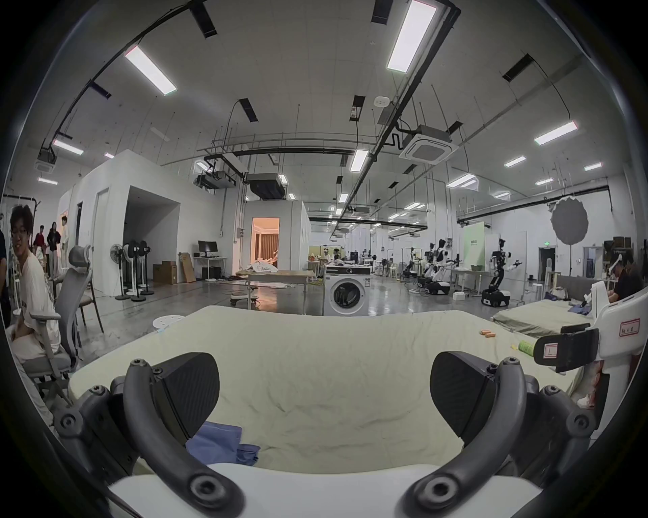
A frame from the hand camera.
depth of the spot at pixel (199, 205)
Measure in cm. 531 centimeters
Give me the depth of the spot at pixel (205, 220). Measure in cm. 570 centimeters
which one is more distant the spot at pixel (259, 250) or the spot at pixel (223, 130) the spot at pixel (259, 250)
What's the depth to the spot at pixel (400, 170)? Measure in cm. 802 centimeters
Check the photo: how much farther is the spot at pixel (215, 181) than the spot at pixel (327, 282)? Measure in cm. 310 centimeters
